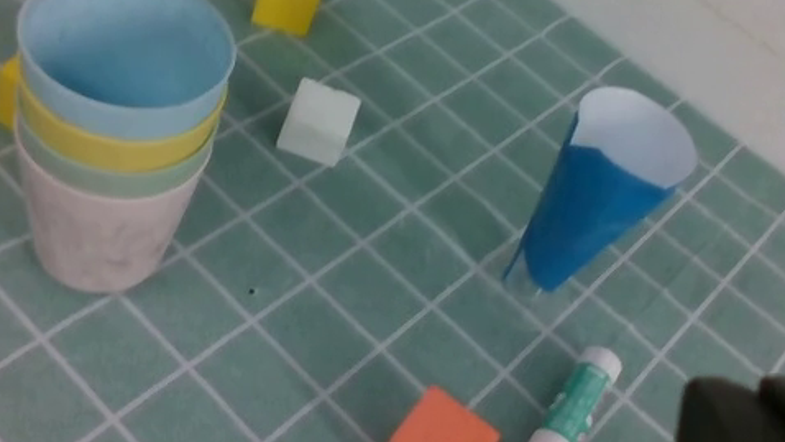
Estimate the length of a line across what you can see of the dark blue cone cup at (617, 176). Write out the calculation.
True size ~ 8.9 cm
Edges: (575, 272), (651, 103)
Apparent size = sqrt((651 - 575)**2 + (272 - 103)**2) = 185 px
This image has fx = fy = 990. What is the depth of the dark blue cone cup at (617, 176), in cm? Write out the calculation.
Depth = focal length * true size / apparent size = 990 * 8.9 / 185 = 47.6 cm
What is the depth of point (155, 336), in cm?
43.6
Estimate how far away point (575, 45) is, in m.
0.670
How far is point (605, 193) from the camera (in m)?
0.422
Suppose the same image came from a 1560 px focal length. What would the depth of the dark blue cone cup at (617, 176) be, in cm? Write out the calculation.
Depth = focal length * true size / apparent size = 1560 * 8.9 / 185 = 75.0 cm
